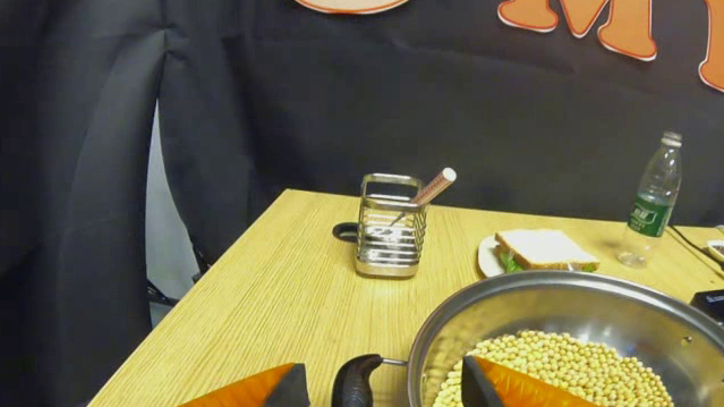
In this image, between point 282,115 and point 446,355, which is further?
point 282,115

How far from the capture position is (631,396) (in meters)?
0.185

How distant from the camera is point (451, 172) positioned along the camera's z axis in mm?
317

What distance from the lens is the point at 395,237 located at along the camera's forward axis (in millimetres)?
375

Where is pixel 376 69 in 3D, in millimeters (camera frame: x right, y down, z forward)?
(24, -265, 587)

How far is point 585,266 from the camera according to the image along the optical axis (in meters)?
0.360

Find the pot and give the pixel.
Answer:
(676, 348)

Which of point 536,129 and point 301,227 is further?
point 536,129

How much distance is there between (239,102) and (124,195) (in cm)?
30.8

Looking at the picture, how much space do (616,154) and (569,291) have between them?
485mm

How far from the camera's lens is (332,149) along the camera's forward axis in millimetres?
663

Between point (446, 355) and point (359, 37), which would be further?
point (359, 37)

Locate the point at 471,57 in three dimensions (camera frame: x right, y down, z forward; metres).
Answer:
(0.187, -0.284, 0.546)

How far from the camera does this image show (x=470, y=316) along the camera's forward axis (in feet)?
0.822

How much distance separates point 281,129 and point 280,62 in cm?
14.6

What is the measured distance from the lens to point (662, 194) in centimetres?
37.2

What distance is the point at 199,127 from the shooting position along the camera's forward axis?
643 mm

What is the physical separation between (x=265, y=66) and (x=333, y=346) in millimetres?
566
